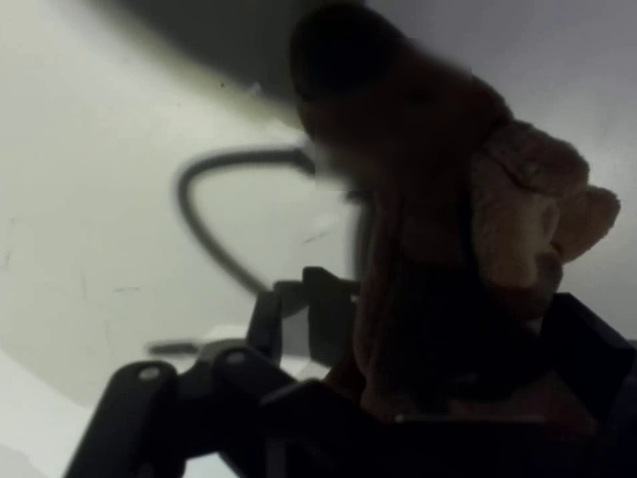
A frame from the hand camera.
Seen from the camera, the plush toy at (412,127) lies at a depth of 14 cm.
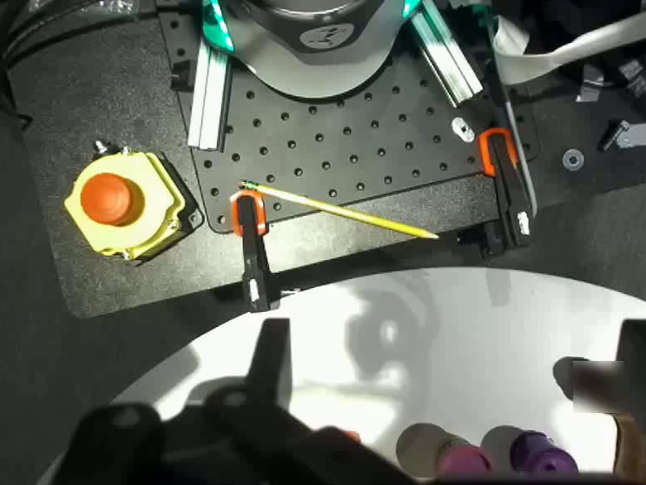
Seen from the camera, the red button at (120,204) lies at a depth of 46 cm.
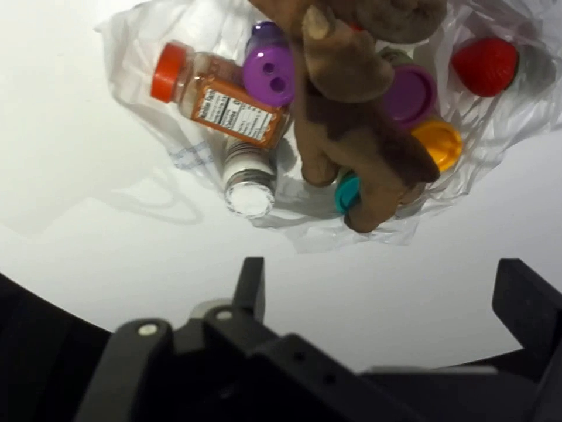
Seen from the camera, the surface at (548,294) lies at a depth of 12 cm.
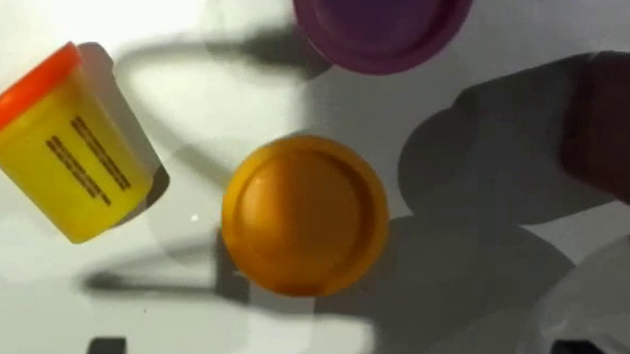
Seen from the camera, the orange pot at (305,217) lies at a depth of 25 cm.
